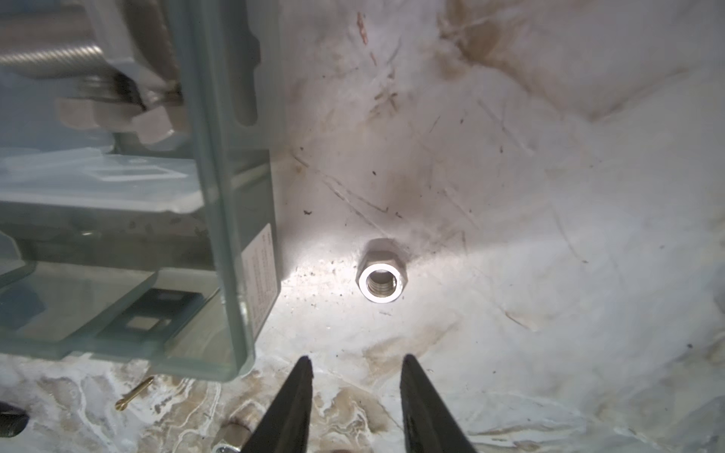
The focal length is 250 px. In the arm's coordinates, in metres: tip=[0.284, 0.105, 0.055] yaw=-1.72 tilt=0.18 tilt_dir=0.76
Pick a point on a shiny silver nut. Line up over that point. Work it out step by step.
Shiny silver nut: pixel (381, 272)
Going straight down, the gripper lands at: (366, 298)
Gap right in the image ~ 0.008 m
Gap up in the image ~ 0.016 m
Image right, in the arm's axes = (cos(yaw), sin(yaw)) = (cos(-1.72), sin(-1.72)) = (-0.149, -0.989)
Image up, in the arm's axes = (-sin(yaw), cos(yaw)) = (0.989, -0.149)
Move = gap right * image right + gap up * image up = 0.008 * (-0.149, -0.989) + 0.016 * (0.989, -0.149) = (0.015, -0.010) m
Target = tip + move = (0.284, 0.105) + (0.015, -0.010) = (0.299, 0.095) m
Distance to move = sqrt(0.015**2 + (-0.010)**2) = 0.018 m
Lined up before the move (within 0.02 m)? 0.018 < 0.02, so yes
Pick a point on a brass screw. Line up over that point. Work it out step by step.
Brass screw: pixel (122, 403)
Going straight down, the gripper lands at: (366, 298)
Gap right in the image ~ -0.174 m
Gap up in the image ~ -0.094 m
Image right, in the arm's axes = (cos(yaw), sin(yaw)) = (cos(-1.72), sin(-1.72)) = (-0.149, -0.989)
Image up, in the arm's axes = (-sin(yaw), cos(yaw)) = (0.989, -0.149)
Move = gap right * image right + gap up * image up = -0.174 * (-0.149, -0.989) + (-0.094) * (0.989, -0.149) = (-0.067, 0.186) m
Target = tip + move = (0.284, 0.105) + (-0.067, 0.186) = (0.217, 0.291) m
Distance to move = sqrt((-0.067)**2 + 0.186**2) = 0.198 m
Lined up before the move (within 0.02 m)? 0.198 >= 0.02, so no
